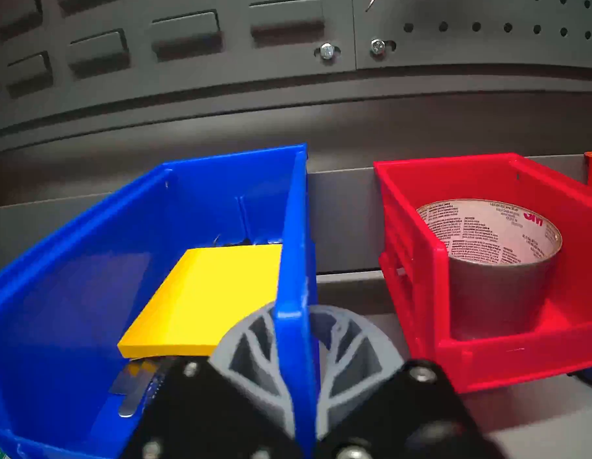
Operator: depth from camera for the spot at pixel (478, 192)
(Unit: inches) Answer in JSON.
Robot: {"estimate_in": 8.4}
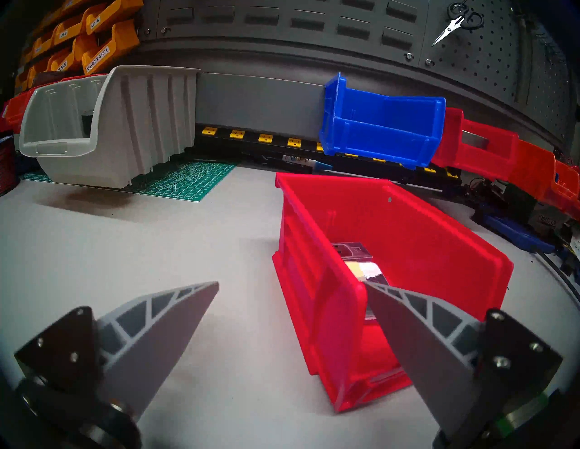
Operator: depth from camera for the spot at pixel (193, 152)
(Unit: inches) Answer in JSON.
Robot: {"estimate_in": 17.8}
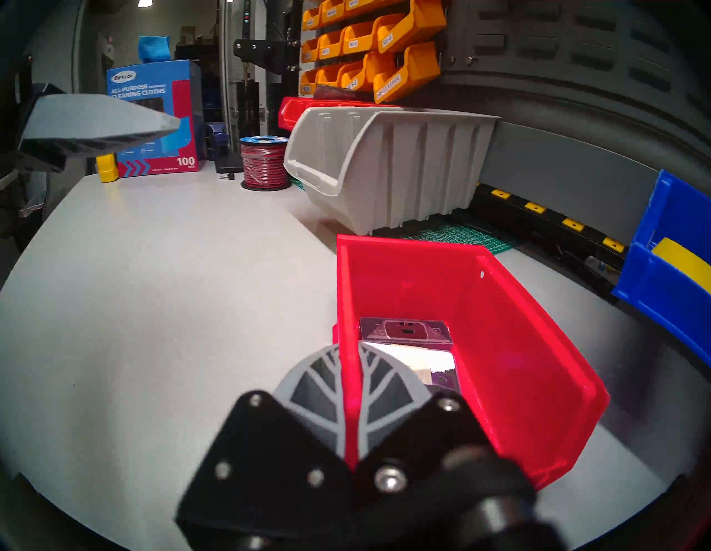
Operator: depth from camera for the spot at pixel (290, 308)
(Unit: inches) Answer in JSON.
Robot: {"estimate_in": 9.0}
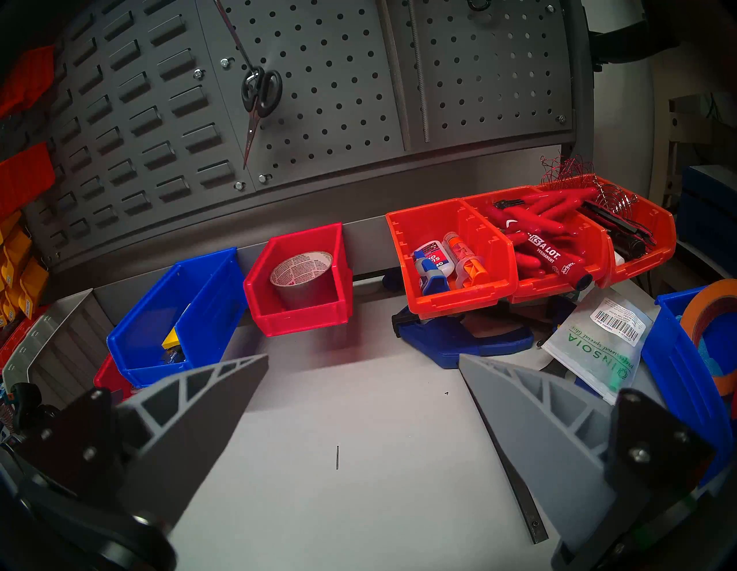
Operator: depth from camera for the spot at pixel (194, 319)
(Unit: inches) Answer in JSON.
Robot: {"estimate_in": 11.0}
